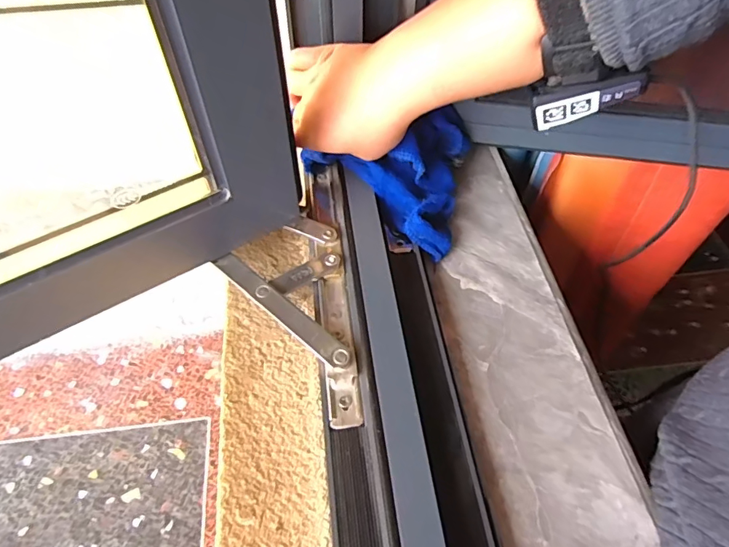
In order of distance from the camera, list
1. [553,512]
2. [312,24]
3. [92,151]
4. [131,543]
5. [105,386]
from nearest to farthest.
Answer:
[553,512] → [312,24] → [92,151] → [131,543] → [105,386]

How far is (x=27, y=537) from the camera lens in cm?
104.3

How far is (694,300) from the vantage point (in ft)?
4.733

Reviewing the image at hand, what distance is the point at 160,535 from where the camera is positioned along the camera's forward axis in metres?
1.059

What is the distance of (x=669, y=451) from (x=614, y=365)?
1.167 metres

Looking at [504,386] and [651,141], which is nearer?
[504,386]

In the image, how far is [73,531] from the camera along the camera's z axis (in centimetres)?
105.8

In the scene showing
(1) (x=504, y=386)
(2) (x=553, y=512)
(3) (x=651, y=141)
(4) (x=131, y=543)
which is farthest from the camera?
(4) (x=131, y=543)

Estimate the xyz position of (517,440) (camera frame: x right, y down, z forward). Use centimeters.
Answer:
(10.1, 11.1, 31.4)

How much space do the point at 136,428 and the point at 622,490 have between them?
1.200 metres

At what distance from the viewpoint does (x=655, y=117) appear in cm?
40.8

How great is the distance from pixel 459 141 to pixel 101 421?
1202 mm

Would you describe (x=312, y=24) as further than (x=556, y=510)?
Yes

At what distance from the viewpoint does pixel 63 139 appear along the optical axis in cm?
87.9

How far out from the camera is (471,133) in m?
0.449

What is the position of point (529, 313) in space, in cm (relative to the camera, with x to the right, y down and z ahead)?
(12.9, 3.2, 37.3)

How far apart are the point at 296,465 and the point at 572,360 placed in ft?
0.690

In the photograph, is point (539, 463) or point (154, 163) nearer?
point (539, 463)

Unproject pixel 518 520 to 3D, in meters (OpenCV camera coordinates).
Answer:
(0.093, 0.150, 0.287)

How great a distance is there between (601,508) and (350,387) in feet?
0.557

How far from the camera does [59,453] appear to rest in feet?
3.799

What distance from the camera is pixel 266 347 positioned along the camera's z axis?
1.153ft

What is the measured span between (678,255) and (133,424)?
1.232 m
